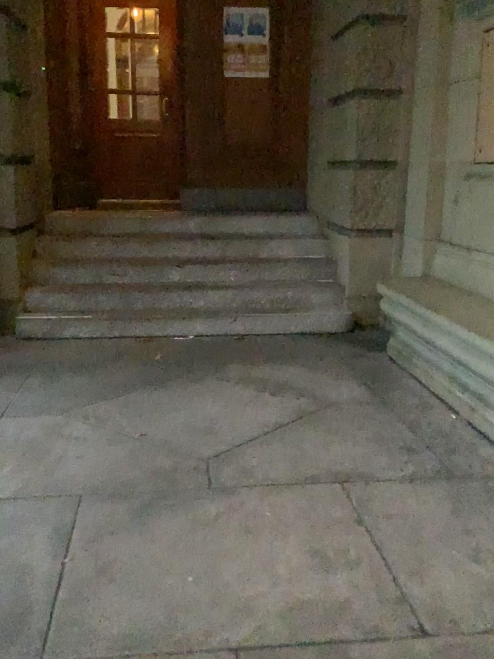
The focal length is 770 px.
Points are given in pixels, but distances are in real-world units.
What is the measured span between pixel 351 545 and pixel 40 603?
0.98m

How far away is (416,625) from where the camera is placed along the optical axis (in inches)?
81.7

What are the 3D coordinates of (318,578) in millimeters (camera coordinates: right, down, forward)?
(214, 742, 2301)

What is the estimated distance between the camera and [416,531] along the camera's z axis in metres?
2.60

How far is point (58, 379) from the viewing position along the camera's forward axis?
4381 millimetres

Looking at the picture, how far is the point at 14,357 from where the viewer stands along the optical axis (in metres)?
4.82

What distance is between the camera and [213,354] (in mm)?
4932

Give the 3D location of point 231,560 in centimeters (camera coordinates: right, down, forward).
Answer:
(-5, 72, 240)

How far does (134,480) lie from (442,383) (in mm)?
1908

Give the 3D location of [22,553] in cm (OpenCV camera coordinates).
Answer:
(-71, 71, 245)

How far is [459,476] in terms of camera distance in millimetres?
3056

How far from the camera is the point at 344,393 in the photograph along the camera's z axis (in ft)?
13.6

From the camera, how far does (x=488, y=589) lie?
2.25 meters

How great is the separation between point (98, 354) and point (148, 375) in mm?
605

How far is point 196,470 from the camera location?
3111 mm
